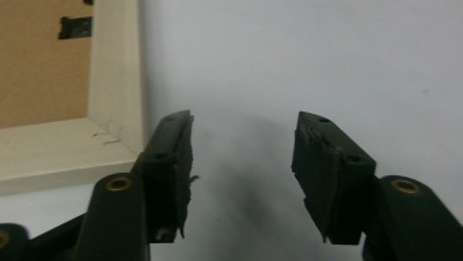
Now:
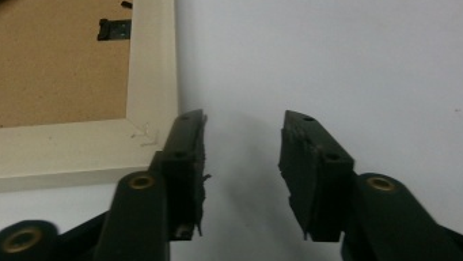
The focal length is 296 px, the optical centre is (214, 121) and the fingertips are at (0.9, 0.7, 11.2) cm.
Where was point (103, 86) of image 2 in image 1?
[68, 86]
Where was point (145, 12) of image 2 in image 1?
[108, 9]
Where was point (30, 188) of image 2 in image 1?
out of view
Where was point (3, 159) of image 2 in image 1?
out of view
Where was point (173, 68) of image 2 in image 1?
[136, 65]
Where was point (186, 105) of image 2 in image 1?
[152, 102]
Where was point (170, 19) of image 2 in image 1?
[135, 15]
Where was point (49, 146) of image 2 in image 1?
[8, 150]
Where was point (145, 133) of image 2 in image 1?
[108, 131]
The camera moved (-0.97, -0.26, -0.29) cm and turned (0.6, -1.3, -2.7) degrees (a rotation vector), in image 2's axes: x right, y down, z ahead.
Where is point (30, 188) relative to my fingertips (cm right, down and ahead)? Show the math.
In image 1: out of view, so can't triangulate
Estimated depth ~ 12.9 cm
Right of the camera = (x - centre x) * depth / focal length = (30 - 214) * 12.9 / 296 = -8.0 cm
Down from the camera = (y - centre y) * depth / focal length = (188 - 121) * 12.9 / 296 = 2.9 cm
From the fingertips = (right, down, depth) - fingertips = (-8.0, 2.9, 12.9) - (0.9, 0.7, 11.2) = (-8.9, 2.2, 1.7) cm
Is that point where the fingertips would close? no
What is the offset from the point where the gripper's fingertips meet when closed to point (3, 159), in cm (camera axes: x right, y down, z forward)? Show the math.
In image 1: out of view, so can't triangulate
Estimated depth ~ 12.8 cm
Right of the camera = (x - centre x) * depth / focal length = (3 - 214) * 12.8 / 296 = -9.1 cm
Down from the camera = (y - centre y) * depth / focal length = (159 - 121) * 12.8 / 296 = 1.6 cm
From the fingertips = (right, down, depth) - fingertips = (-9.1, 1.6, 12.8) - (0.9, 0.7, 11.2) = (-10.0, 0.9, 1.6) cm
Is that point where the fingertips would close? no
